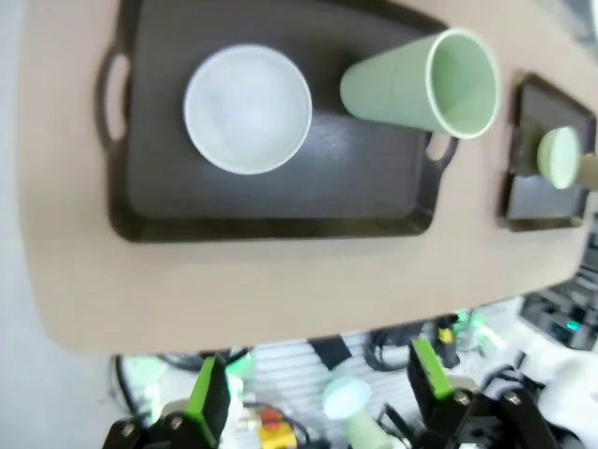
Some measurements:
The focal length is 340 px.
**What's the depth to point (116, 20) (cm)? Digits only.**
24.8

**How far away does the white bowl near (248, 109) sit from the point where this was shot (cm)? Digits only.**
32.3

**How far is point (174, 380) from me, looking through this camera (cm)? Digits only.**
49.5

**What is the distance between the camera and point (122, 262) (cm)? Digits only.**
33.2

